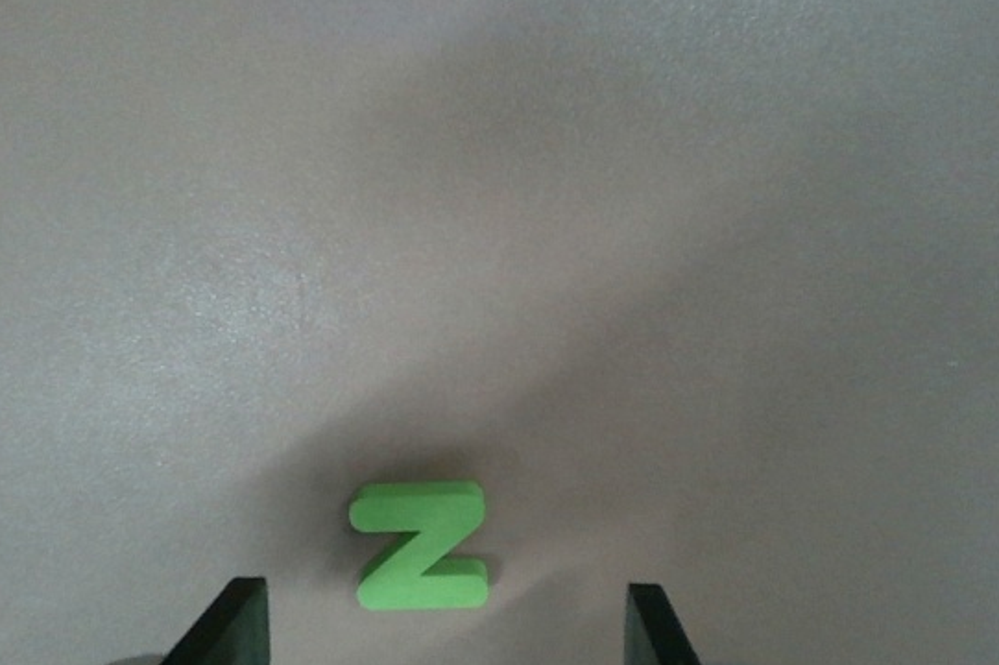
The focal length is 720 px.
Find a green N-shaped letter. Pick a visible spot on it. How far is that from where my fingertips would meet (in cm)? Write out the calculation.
Where the fingertips would meet: at (446, 626), depth ≈ 16.4 cm
Green N-shaped letter: at (421, 544), depth ≈ 16.9 cm
Forward = object depth - fingertip depth = 16.9 - 16.4 = 0.5 cm
Right of the fingertips ≈ -0.6 cm
Down from the fingertips ≈ -1.8 cm
Distance = √(forward² + right² + down²) = √(0.5² + (-0.6)² + (-1.8)²) = 2.0 cm
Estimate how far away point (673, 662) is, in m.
0.120
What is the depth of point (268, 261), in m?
0.162
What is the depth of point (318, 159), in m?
0.159
